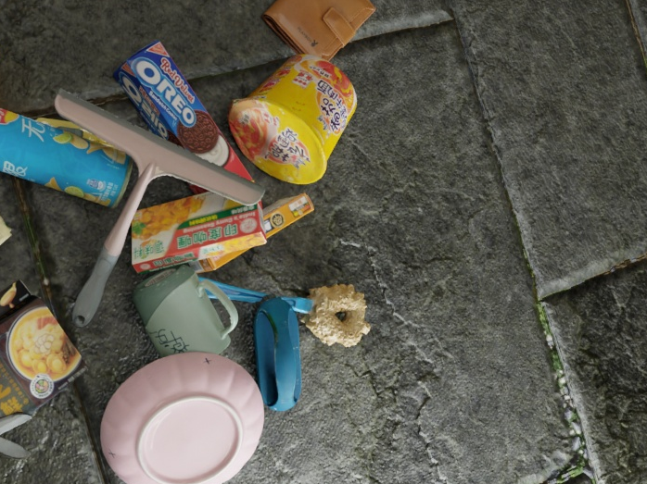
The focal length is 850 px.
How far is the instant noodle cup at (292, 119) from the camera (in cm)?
105.3
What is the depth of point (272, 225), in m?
1.027
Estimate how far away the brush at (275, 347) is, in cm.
102.1
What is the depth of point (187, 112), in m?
1.008
